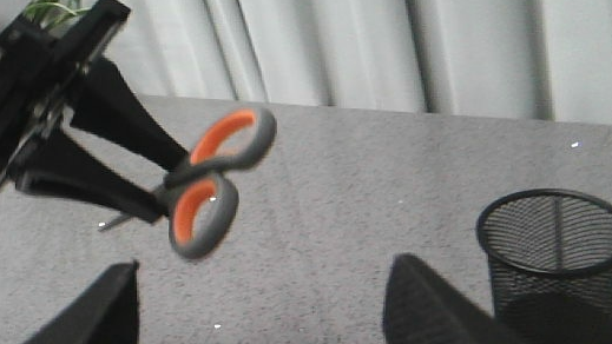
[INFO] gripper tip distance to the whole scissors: 8.1 in
